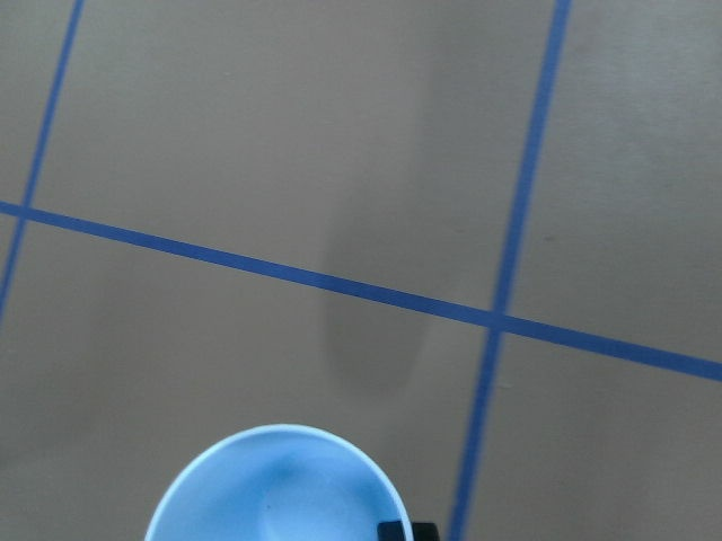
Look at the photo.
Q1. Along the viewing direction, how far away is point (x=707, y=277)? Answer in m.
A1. 0.292m.

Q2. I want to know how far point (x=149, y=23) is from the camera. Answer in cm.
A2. 42.0cm.

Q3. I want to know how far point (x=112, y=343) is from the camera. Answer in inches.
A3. 15.4in.

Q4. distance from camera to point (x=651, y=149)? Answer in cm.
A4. 30.8cm.

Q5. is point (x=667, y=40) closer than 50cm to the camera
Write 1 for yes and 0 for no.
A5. 1

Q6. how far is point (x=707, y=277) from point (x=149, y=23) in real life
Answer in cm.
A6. 43.8cm.

